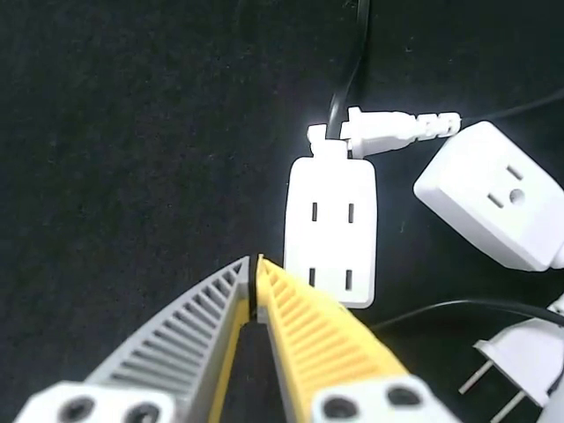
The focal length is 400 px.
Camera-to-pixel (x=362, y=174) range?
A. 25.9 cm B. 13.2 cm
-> B
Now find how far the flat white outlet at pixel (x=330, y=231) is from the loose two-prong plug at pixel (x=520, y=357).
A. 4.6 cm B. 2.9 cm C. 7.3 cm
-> C
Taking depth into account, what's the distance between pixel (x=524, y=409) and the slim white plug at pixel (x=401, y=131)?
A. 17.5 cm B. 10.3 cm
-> B
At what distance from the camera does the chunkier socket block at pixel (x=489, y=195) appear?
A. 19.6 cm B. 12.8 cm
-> B
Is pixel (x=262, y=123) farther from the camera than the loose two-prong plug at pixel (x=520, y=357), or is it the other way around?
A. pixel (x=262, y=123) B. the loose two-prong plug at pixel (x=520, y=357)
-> A
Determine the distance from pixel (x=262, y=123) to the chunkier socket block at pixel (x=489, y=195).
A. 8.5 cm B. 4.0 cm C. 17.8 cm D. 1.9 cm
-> A
